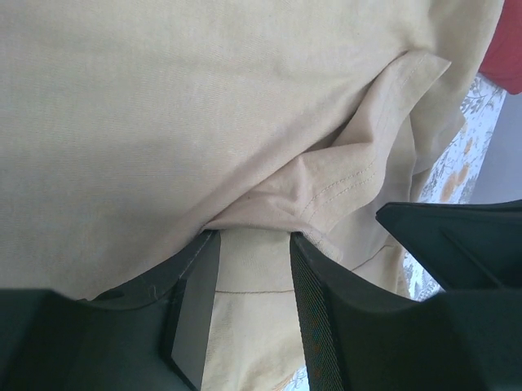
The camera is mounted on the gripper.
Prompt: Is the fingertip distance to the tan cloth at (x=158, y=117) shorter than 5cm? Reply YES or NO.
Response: NO

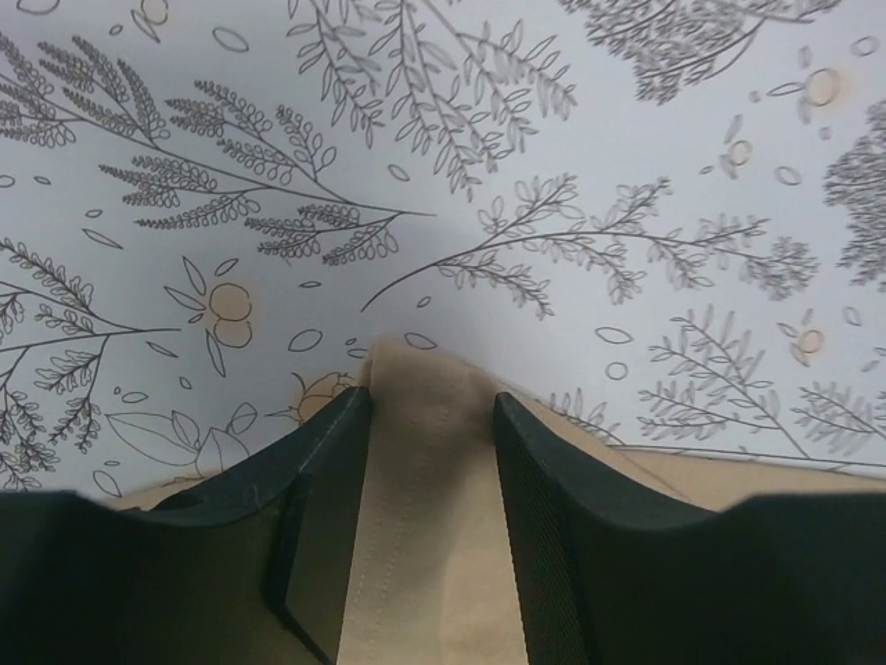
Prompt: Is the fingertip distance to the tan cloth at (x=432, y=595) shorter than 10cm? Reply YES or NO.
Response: YES

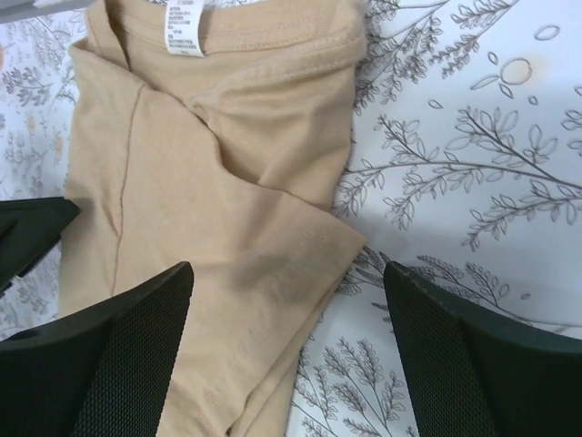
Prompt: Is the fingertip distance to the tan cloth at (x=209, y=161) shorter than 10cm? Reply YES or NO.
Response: YES

